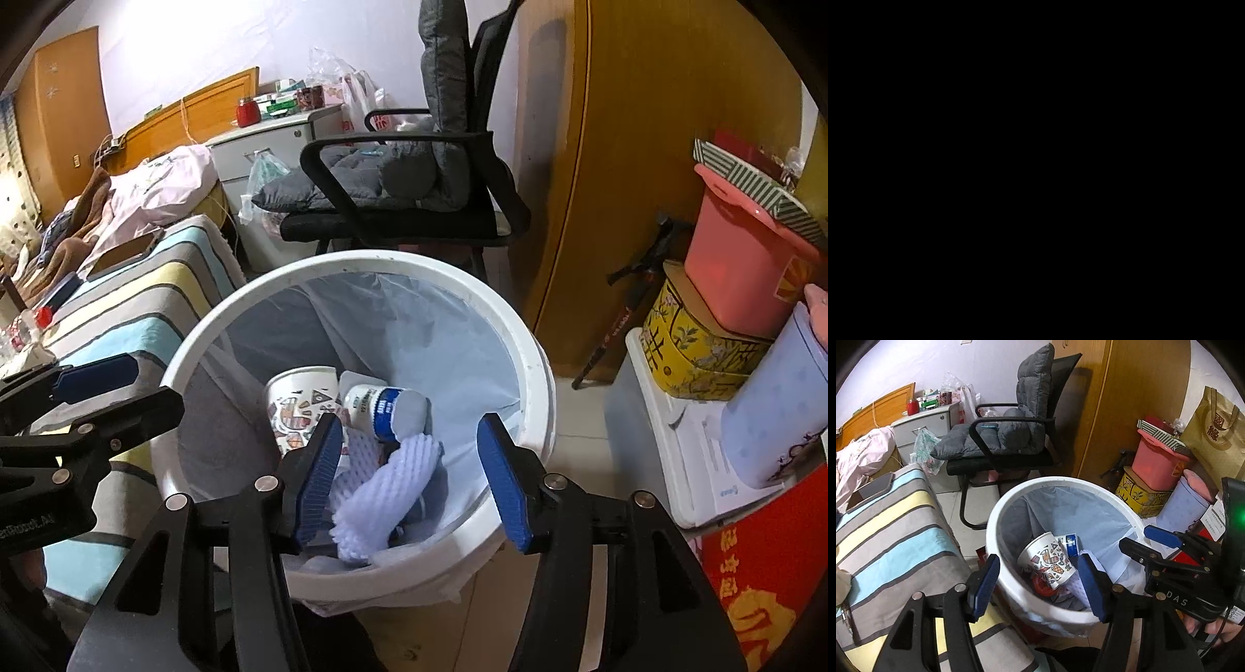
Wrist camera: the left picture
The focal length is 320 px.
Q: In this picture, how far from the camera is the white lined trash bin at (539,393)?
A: 14.9 centimeters or so.
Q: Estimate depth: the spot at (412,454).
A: Roughly 21.7 centimeters from the viewpoint.
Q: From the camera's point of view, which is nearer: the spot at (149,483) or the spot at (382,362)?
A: Going with the spot at (149,483).
